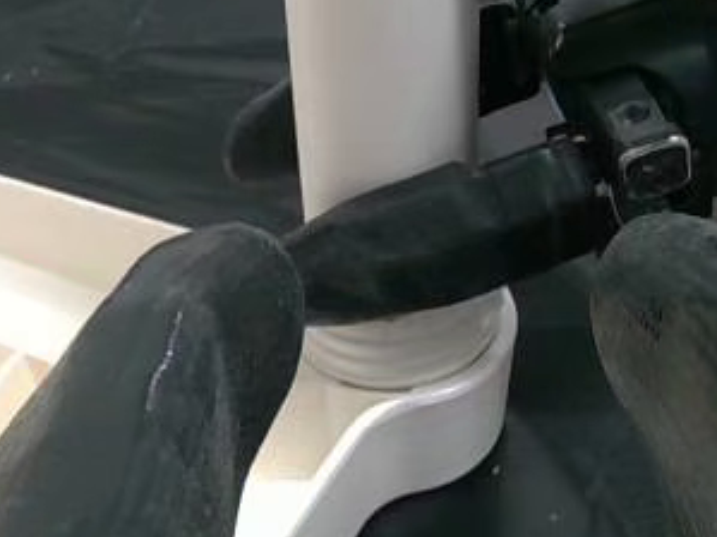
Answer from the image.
Quick one: the spot at (56, 267) or the spot at (243, 471), which is farther out from the camera?
=> The spot at (56, 267) is the more distant one.
how far away is the spot at (250, 264) from the camera in this shot
Report lengths in cm.
=> Looks like 9.2 cm.
The spot at (706, 101) or the spot at (17, 466), farther from camera?
=> Probably the spot at (706, 101).
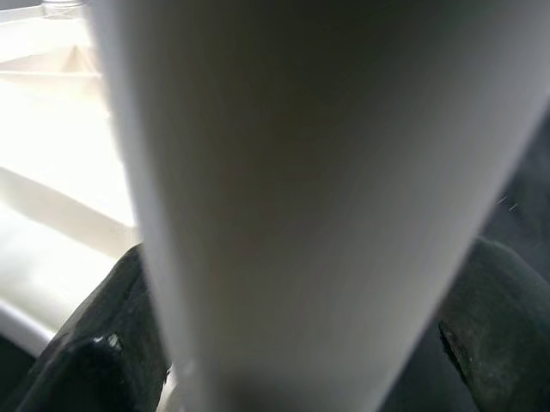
how far away is the spot at (384, 16) from the camera in this shot
Report lengths in cm.
=> Looks like 6.4 cm.
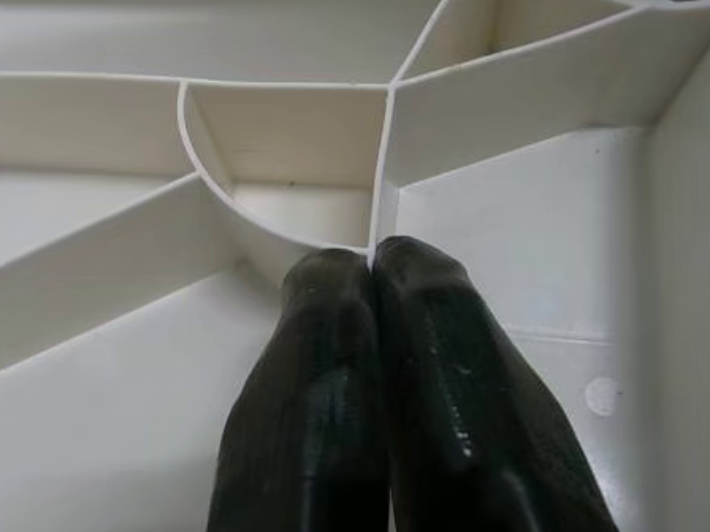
how far away is the spot at (221, 281) from the camera in this shot
Report lengths in cm.
=> Looks like 13.5 cm.
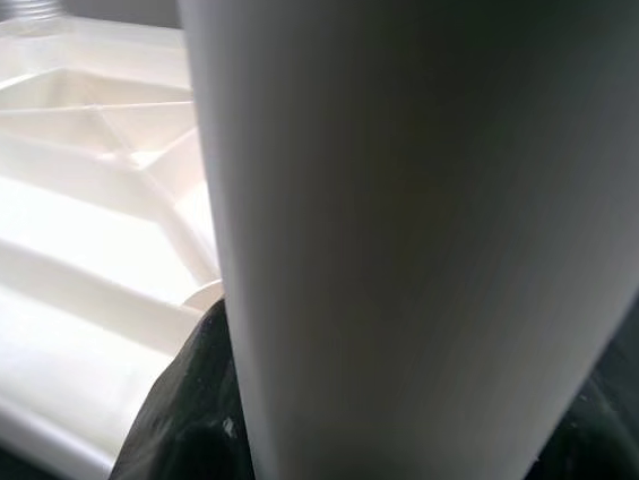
how far away is the spot at (362, 136) from the camera in this shot
Report lengths in cm.
=> Looks like 4.8 cm.
